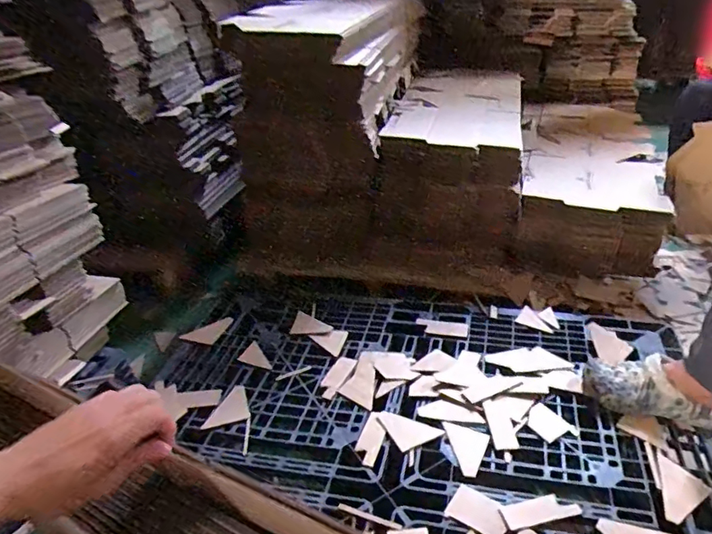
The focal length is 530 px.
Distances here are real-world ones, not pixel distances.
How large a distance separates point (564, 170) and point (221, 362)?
1016 mm

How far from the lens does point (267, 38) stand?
1.370m

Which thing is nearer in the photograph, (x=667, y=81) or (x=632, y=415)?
(x=632, y=415)

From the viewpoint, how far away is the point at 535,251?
1334 mm

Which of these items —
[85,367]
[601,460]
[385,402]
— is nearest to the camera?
[601,460]

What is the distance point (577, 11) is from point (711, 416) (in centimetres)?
170.7

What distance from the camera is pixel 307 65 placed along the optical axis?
1.353 m

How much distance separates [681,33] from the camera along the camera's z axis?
195.6 cm

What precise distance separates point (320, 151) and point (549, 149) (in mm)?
690

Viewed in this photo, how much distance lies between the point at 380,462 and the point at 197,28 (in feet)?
4.875

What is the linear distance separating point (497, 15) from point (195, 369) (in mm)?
1754

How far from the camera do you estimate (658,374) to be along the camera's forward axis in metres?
0.908

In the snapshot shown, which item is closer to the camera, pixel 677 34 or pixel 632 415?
pixel 632 415

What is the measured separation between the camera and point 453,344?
44.96 inches

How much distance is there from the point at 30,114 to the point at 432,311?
0.929m

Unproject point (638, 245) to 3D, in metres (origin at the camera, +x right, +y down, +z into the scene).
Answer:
(0.709, -0.055, 1.286)

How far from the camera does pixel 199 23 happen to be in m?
1.734

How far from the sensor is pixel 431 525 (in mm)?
789

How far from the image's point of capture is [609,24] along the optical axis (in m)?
2.015

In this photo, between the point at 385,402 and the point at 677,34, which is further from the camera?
the point at 677,34

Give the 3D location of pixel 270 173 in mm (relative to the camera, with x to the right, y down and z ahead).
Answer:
(-228, -249, 1431)

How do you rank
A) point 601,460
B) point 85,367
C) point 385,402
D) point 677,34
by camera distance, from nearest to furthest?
point 601,460
point 385,402
point 85,367
point 677,34

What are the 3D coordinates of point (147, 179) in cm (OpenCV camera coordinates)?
(-51.1, -21.3, 132.9)
